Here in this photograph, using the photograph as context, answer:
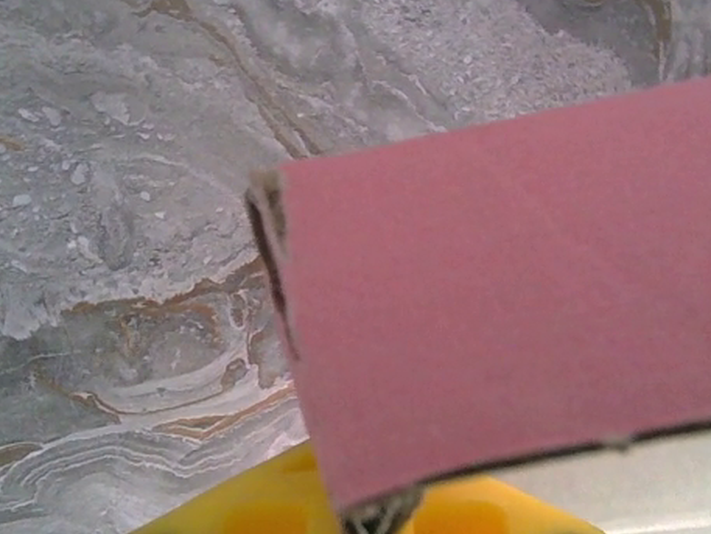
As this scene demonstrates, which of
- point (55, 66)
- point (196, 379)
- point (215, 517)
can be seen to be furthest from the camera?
point (196, 379)

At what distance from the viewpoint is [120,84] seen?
16.8 cm

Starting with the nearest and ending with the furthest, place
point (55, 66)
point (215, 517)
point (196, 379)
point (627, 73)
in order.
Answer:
point (215, 517) < point (55, 66) < point (196, 379) < point (627, 73)

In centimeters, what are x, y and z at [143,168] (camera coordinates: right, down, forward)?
(-6.1, -2.8, 17.3)

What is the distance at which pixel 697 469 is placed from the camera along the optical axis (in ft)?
0.572

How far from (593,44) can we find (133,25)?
0.587 ft

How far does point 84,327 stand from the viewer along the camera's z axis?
0.170 m

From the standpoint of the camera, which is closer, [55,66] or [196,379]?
[55,66]

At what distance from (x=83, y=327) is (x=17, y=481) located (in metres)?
0.045

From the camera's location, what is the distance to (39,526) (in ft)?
0.559

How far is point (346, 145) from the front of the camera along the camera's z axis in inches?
7.89

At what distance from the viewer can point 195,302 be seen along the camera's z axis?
0.602 ft

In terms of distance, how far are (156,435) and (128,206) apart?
2.68 inches

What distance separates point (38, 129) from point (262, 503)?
132 mm

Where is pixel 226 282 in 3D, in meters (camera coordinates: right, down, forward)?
(-0.040, 0.005, 0.187)

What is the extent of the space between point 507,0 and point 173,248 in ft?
0.499

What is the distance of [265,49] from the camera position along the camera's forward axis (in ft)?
0.608

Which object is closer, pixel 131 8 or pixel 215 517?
pixel 215 517

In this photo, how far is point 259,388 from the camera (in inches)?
7.70

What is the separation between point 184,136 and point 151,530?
5.22 inches

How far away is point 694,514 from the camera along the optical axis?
0.563 feet

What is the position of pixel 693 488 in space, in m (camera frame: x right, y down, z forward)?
(0.095, 0.062, 0.173)

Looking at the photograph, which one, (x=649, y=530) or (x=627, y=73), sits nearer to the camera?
(x=649, y=530)
